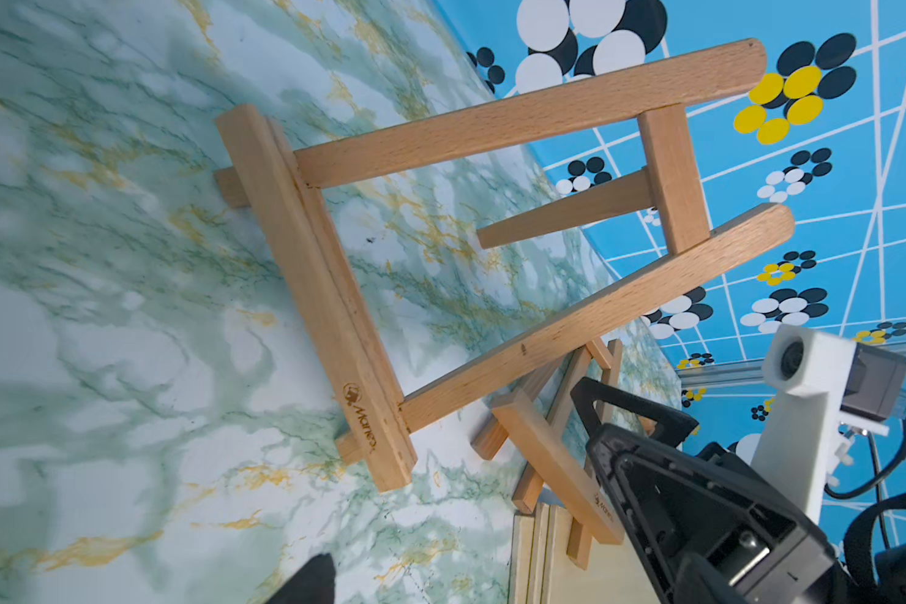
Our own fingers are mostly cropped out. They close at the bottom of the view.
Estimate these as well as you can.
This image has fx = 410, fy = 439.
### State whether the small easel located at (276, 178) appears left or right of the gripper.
left

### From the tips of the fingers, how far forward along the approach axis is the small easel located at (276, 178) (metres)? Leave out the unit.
0.150

